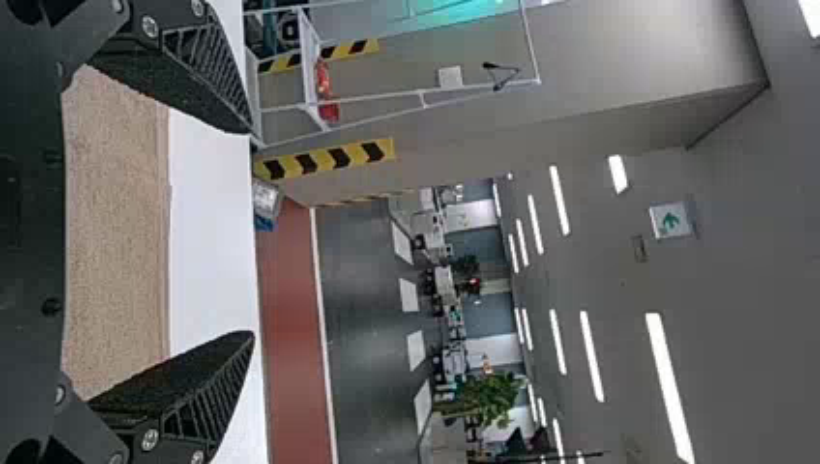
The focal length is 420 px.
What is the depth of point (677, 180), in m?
3.020
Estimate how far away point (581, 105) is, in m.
2.146
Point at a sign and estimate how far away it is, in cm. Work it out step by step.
Position in the image: (670, 215)
Edges: (652, 224), (688, 217)
Apparent size = √((688 - 652)² + (224 - 217)²) = 37 px
True size ≈ 24.4 cm
Depth = focal length × true size / apparent size = 420 × 24.4 / 37 = 277.0 cm
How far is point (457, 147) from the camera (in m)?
2.325
